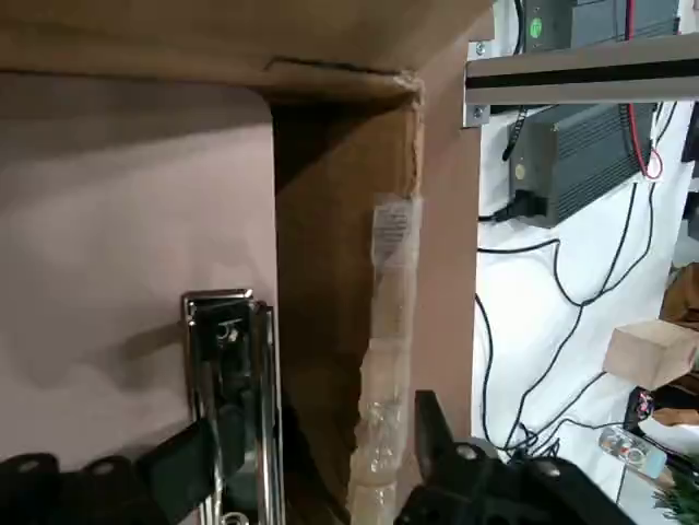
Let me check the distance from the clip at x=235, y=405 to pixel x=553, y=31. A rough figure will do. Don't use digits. Four hundred seventy-four millimetres.
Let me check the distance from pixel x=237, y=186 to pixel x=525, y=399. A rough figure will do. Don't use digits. Six hundred eighty-eight millimetres.
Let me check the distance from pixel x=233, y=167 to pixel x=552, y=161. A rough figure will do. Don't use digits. Four hundred eleven millimetres.
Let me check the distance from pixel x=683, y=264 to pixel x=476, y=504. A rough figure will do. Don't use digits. One thousand seven hundred forty-six millimetres.
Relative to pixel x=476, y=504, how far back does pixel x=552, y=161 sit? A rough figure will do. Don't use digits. Three hundred seventy-six millimetres.
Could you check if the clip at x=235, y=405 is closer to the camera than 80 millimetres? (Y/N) N.
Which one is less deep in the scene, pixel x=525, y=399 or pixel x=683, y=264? Pixel x=525, y=399.
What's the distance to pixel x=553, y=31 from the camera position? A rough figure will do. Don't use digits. Four hundred twenty-eight millimetres.
